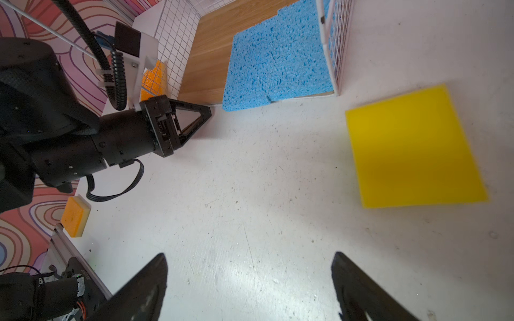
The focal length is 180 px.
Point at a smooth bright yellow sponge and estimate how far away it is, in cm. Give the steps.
Position in the image: (415, 163)
Edge pixels: (397, 97), (426, 204)
Size in the image = √((426 − 397)² + (204 − 97)²) = 111 px
Actual size ≈ 8.3 cm
Depth = focal length × actual size / size in the image = 180 × 8.3 / 111 = 13.5 cm
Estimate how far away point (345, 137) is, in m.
0.193
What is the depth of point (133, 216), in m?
0.362
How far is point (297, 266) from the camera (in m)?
0.188
